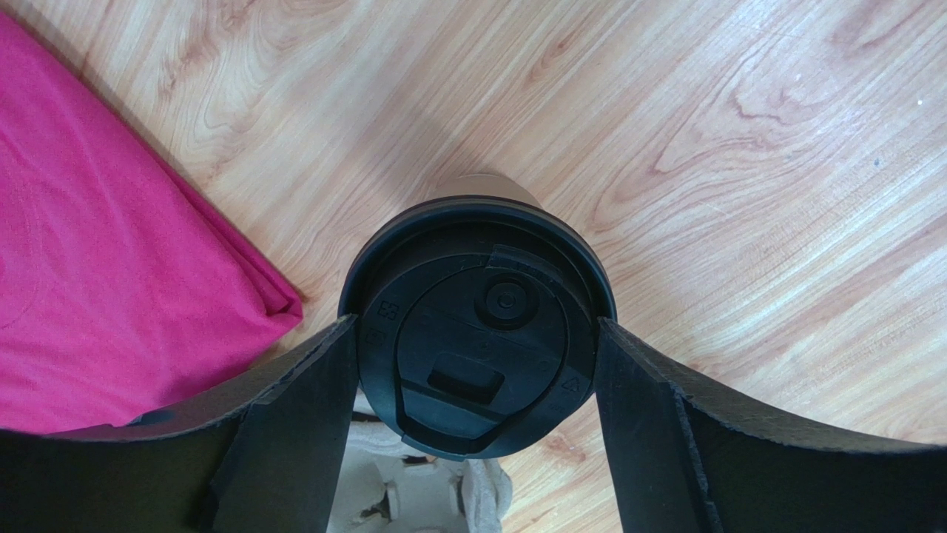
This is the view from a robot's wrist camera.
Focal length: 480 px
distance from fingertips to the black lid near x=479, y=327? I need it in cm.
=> 1.0
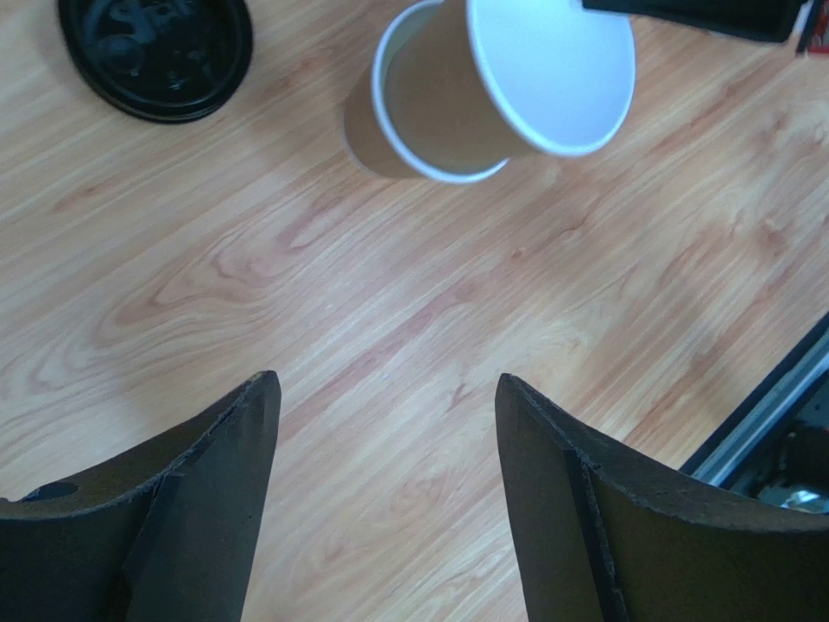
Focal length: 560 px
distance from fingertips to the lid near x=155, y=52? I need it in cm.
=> 24.4
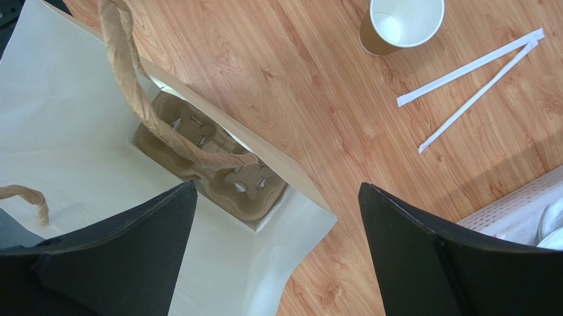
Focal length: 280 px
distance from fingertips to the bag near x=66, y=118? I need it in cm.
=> 19.5
